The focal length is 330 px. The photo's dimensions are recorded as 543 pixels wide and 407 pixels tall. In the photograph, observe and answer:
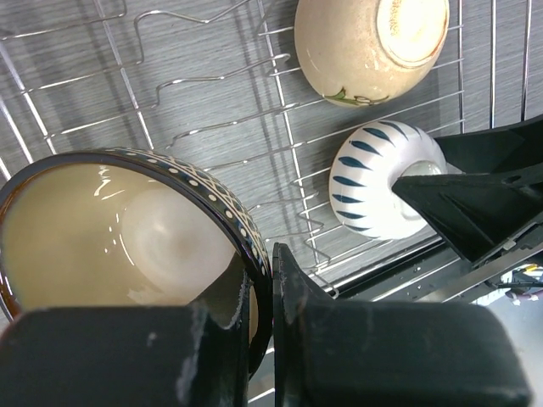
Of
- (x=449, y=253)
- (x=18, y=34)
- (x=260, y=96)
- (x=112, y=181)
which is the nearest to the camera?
(x=112, y=181)

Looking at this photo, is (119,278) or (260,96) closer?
(119,278)

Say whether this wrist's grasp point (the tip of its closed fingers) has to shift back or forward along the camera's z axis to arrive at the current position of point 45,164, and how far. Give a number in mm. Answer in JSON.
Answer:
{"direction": "back", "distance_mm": 38}

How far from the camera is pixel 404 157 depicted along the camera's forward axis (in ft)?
0.871

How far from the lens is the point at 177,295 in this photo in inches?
6.44

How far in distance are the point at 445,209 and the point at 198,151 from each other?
0.199 m

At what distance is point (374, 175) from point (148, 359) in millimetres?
253

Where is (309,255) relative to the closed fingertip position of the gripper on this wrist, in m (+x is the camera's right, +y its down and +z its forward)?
(0.043, 0.035, 0.206)

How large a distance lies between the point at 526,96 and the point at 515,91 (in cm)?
1.5

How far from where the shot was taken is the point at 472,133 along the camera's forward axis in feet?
0.977

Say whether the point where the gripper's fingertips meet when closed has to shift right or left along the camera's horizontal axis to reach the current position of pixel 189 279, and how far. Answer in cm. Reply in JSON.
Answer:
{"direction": "left", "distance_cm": 3.7}

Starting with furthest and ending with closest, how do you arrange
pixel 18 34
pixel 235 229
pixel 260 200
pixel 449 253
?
1. pixel 449 253
2. pixel 260 200
3. pixel 18 34
4. pixel 235 229

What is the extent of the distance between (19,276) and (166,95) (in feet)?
0.567

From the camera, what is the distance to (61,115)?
9.50 inches

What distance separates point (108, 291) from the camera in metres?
0.157

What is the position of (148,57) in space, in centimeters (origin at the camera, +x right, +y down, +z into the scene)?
(-9.4, -11.2, 25.0)

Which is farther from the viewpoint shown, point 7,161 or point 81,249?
point 7,161

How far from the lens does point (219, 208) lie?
110mm

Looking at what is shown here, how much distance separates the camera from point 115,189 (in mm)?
144

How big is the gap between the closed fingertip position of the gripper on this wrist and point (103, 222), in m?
0.075

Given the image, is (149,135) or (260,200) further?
(260,200)

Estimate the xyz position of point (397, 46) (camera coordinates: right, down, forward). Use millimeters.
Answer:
(82, -105, 217)

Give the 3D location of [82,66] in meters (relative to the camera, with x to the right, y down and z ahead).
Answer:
(-0.136, -0.100, 0.237)

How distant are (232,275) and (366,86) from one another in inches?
7.65

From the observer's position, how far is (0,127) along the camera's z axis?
0.758 ft

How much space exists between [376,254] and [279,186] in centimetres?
15.3

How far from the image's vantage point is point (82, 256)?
5.96 inches
